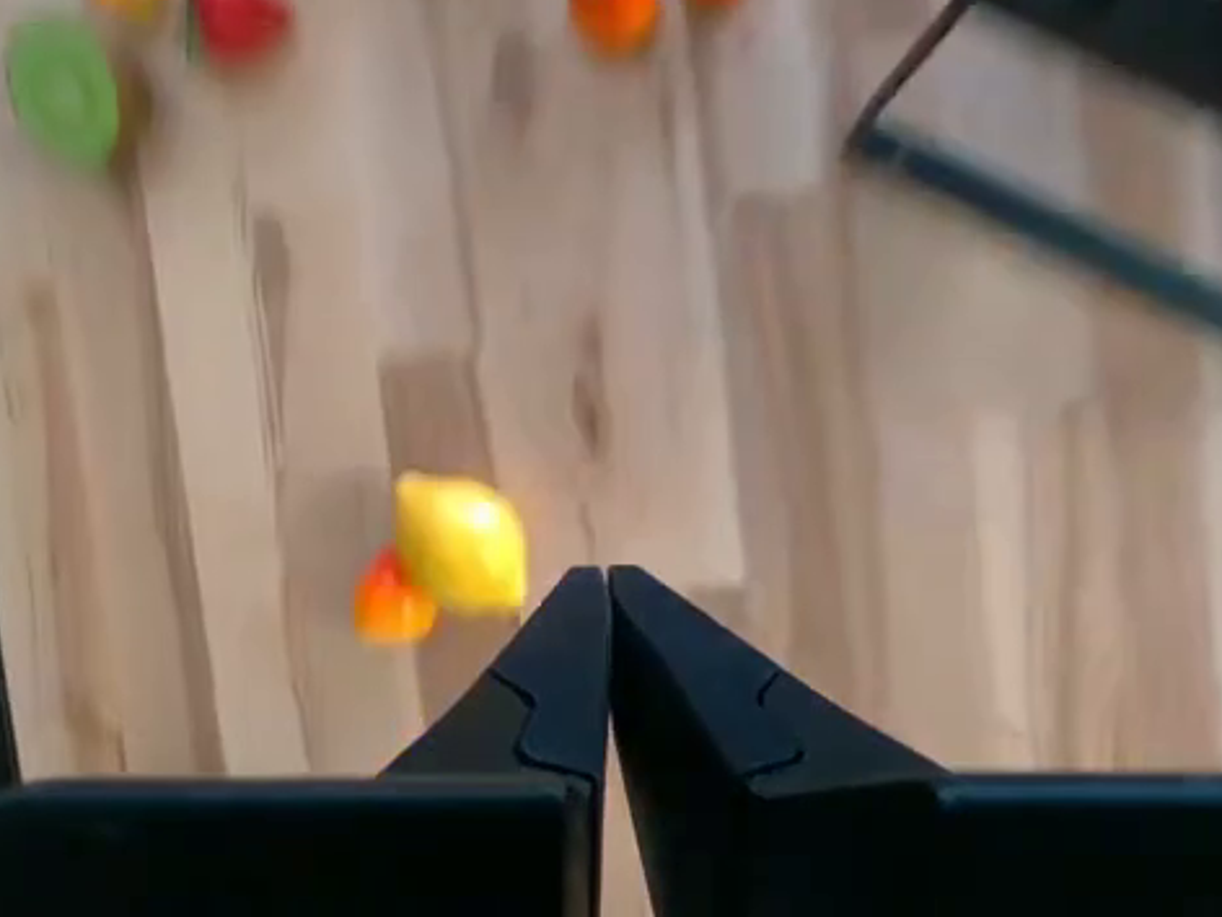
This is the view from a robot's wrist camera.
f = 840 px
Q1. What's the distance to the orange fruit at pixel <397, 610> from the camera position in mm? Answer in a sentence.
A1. It's 304 millimetres away.

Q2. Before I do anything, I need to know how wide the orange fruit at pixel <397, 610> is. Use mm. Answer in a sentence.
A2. It measures about 26 millimetres.

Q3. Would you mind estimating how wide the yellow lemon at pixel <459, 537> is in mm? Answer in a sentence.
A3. My estimate is 45 millimetres.

